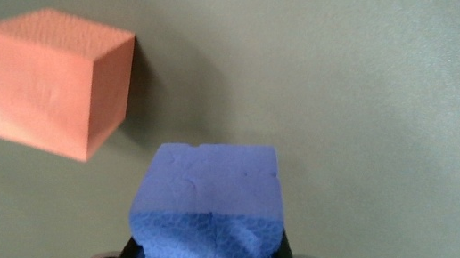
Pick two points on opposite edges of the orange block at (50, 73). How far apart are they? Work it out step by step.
Actual size ≈ 8.3 cm
Edge pixels: (30, 146), (68, 14)
Apparent size = √((68 - 30)² + (146 - 14)²) = 137 px
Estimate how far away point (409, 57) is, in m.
0.208
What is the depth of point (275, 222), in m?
0.119
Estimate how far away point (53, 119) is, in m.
0.186
